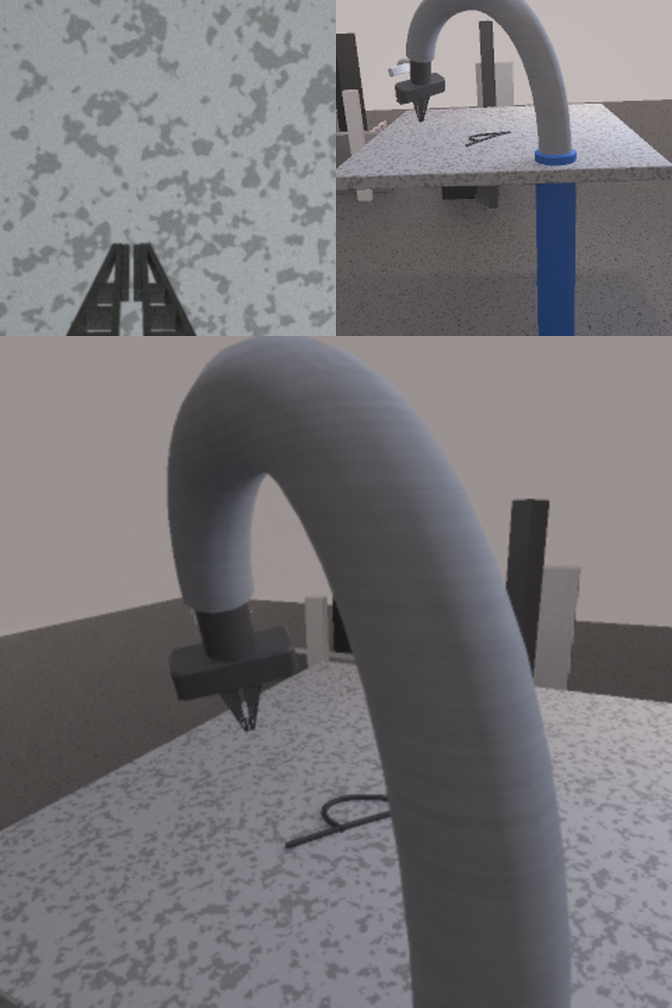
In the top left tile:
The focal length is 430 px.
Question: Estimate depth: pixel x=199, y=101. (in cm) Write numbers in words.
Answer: seventeen centimetres

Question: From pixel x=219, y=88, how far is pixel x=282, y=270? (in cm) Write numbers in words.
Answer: eight centimetres

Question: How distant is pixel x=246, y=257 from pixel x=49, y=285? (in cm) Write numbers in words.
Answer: eight centimetres

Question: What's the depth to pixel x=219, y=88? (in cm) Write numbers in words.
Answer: seventeen centimetres

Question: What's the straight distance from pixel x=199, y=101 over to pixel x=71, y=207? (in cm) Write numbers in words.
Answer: seven centimetres

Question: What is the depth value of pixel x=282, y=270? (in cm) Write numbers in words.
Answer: nineteen centimetres

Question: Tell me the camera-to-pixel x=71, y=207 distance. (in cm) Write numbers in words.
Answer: seventeen centimetres

